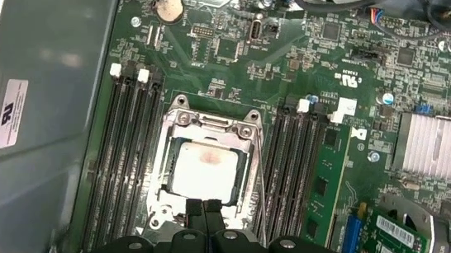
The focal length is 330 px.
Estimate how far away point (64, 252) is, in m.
0.243
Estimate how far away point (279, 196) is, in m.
0.240
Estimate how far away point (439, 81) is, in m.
0.242
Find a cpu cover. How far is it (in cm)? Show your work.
Location: (207, 125)
Edges: (155, 159), (256, 175)
Size in the image = √((256 − 155)² + (175 − 159)²) = 102 px
Actual size ≈ 7.5 cm
Depth = focal length × actual size ÷ size in the image = 330 × 7.5 ÷ 102 = 24.3 cm
